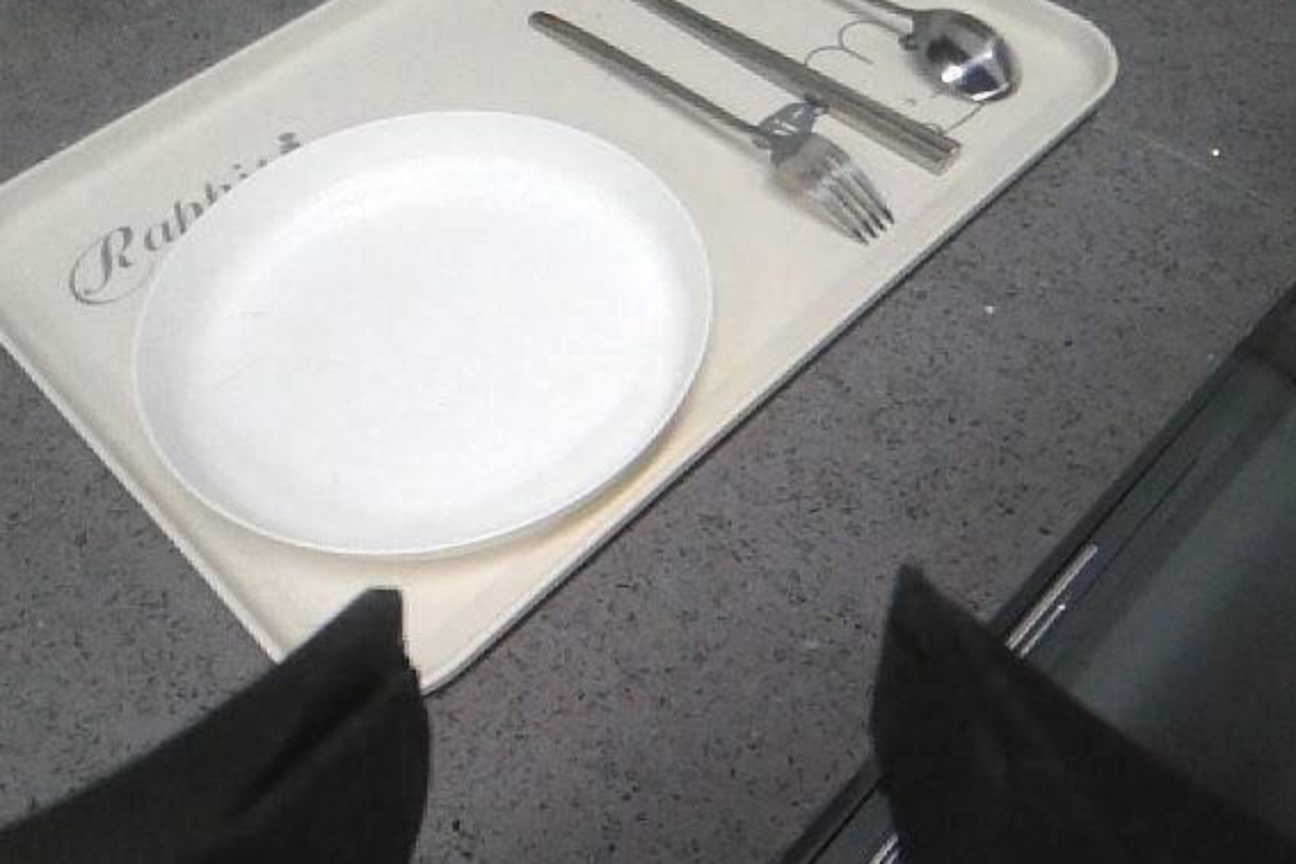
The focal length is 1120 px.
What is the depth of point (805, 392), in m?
0.360
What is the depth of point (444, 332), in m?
0.375
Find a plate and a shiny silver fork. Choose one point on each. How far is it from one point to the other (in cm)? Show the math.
Plate: at (433, 328), depth ≈ 37.6 cm
Shiny silver fork: at (819, 172), depth ≈ 39.5 cm
Offset across the image ≈ 14.4 cm
Depth offset = 39.5 − 37.6 = 1.9 cm
Distance = √(offset across the image² + depth offset²) = √(14.4² + 1.9²) = 14.5 cm
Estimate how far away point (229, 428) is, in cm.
35.6
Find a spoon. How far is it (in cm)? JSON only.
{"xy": [956, 42], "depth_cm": 43.8}
